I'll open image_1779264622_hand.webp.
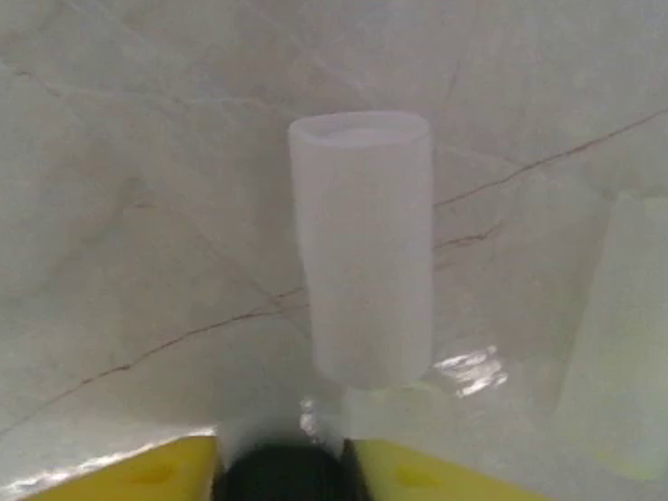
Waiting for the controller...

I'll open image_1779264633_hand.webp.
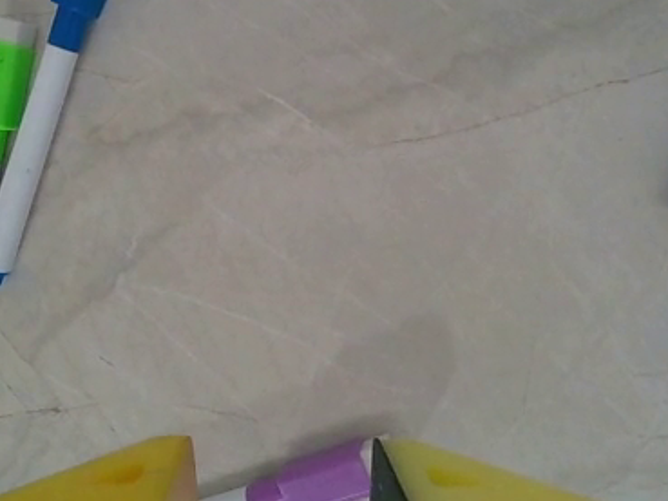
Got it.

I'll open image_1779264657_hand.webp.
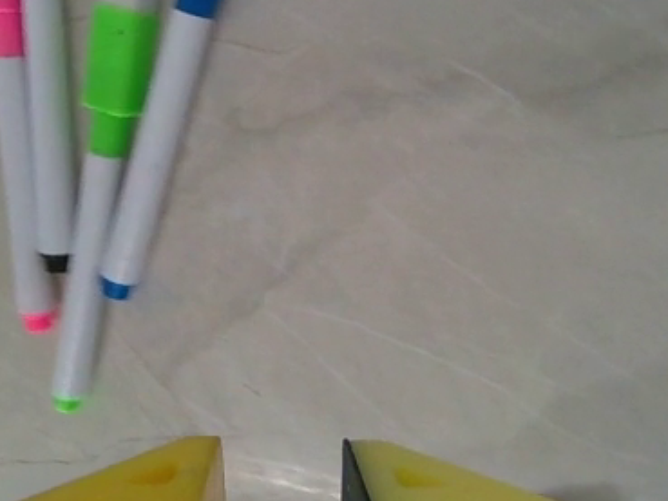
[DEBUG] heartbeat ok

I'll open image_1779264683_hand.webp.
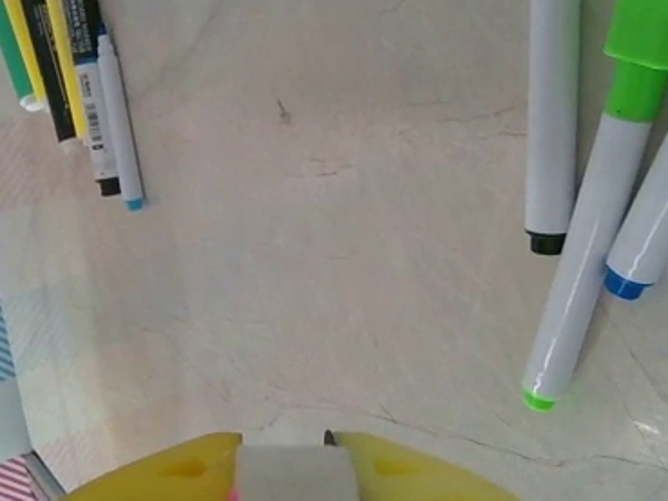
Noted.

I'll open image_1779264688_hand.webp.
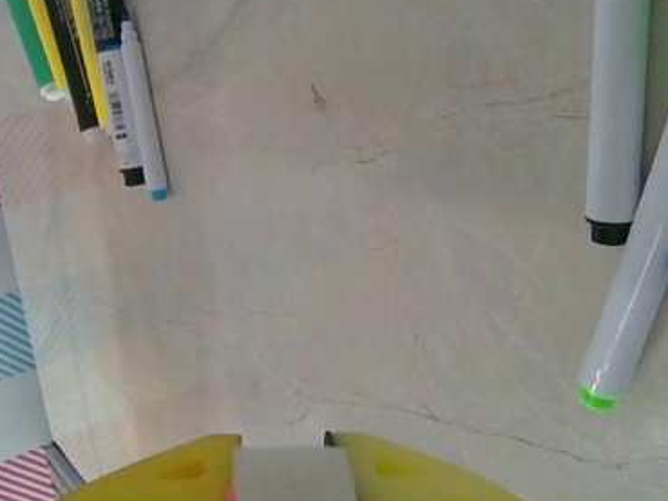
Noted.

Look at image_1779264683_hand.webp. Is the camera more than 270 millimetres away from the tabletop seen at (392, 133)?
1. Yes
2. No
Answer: 2.
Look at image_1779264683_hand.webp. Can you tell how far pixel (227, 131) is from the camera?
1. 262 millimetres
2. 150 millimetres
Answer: 1.
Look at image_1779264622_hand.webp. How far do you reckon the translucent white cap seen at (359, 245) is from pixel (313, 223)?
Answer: 7 millimetres
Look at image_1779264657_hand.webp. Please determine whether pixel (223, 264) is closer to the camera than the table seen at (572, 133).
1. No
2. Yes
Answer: 1.
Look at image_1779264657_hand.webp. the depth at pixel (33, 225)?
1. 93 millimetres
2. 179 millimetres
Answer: 2.
